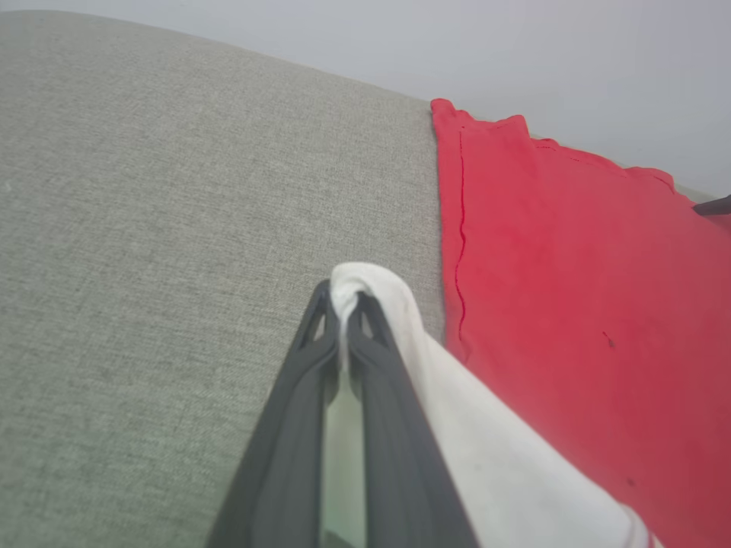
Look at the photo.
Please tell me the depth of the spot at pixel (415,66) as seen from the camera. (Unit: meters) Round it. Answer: 0.49
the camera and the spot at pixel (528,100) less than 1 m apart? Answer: yep
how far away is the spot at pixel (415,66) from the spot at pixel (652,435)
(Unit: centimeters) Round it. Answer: 49
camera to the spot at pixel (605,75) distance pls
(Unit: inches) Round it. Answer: 19
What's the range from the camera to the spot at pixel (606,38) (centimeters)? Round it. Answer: 45
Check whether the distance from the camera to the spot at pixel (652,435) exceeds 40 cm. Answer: nope
